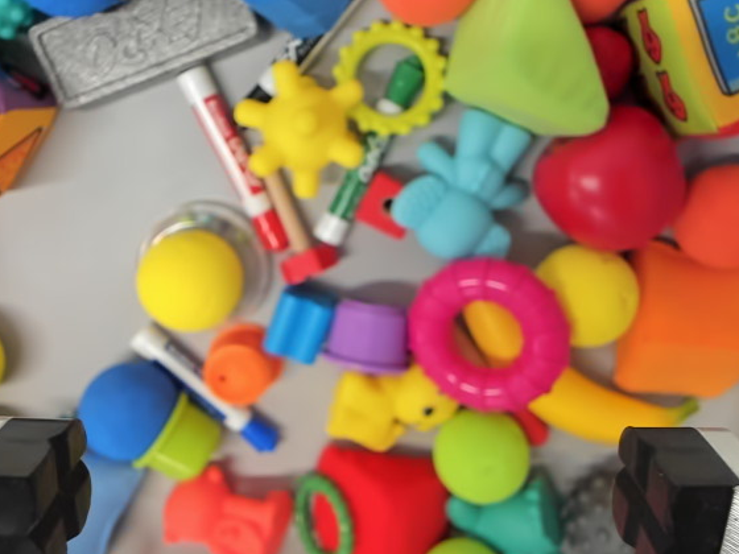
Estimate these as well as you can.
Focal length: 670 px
**Question:** The lime ball at column 481, row 457 is how far from the camera?
**Answer:** 41.8 cm or so.

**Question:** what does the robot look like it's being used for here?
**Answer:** probably picking or sorting cluttered toys

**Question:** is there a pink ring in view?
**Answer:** yes, a bright pink one

**Question:** Range to the spot at column 61, row 249?
**Answer:** I'd estimate 44.8 cm.

**Question:** how far away is the red block at column 391, row 500 from the spot at column 412, row 268
**Answer:** 15.0 cm or so.

**Question:** Please report the distance between the lens and the red block at column 391, row 500.
**Answer:** I'd estimate 43.3 cm.

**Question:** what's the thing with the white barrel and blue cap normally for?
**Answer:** writing or drawing, it's a marker

